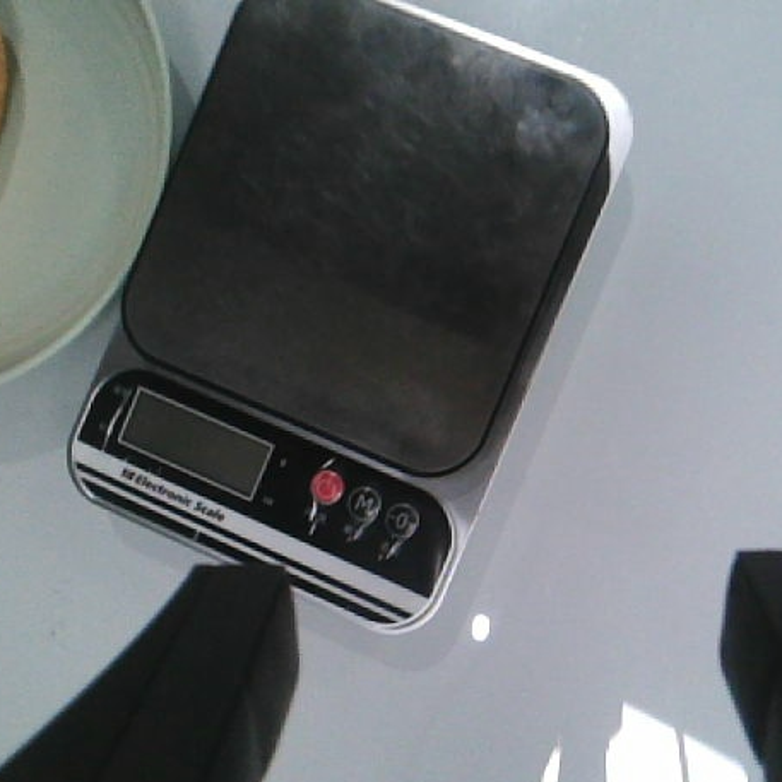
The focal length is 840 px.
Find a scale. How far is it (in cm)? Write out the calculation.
Pixel: (394, 175)
Edge pixels: (154, 216), (530, 370)
Apparent size = sqrt((530 - 154)**2 + (370 - 216)**2) = 406 px
True size ~ 14.1 cm
Depth = focal length * true size / apparent size = 840 * 14.1 / 406 = 29.2 cm
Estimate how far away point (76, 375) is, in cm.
33.5
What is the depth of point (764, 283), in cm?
31.3
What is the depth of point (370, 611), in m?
0.295
